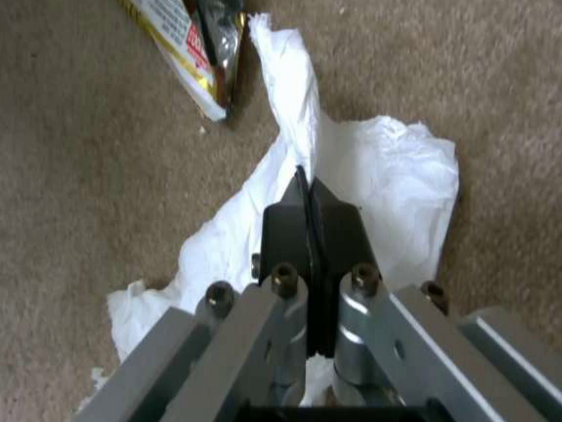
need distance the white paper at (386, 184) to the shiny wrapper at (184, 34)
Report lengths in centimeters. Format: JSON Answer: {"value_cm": 12.9}
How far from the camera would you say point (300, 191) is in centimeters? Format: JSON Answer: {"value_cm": 12.9}
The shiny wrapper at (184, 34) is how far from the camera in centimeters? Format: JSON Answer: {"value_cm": 18.1}
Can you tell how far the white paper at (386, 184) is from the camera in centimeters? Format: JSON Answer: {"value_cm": 14.0}
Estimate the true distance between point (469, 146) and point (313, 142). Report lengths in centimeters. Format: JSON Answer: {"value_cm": 6.9}
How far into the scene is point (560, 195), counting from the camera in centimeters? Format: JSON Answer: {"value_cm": 12.7}
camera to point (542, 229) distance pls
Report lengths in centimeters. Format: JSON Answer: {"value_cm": 12.8}
